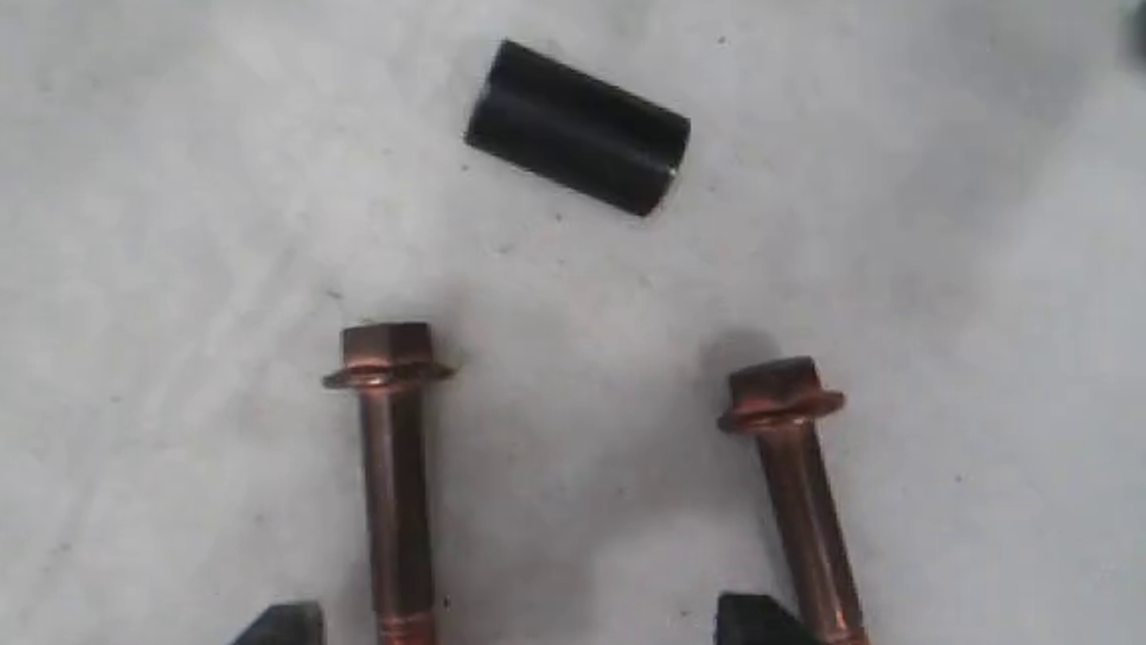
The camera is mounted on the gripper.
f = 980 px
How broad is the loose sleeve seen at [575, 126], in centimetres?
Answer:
1.7 centimetres
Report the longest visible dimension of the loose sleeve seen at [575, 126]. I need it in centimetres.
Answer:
3.3 centimetres
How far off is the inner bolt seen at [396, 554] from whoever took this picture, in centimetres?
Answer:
14.3 centimetres
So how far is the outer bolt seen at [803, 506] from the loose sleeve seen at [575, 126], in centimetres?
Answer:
6.9 centimetres
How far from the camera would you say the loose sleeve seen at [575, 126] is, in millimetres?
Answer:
154 millimetres
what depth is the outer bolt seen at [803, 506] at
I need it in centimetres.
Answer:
15.5 centimetres
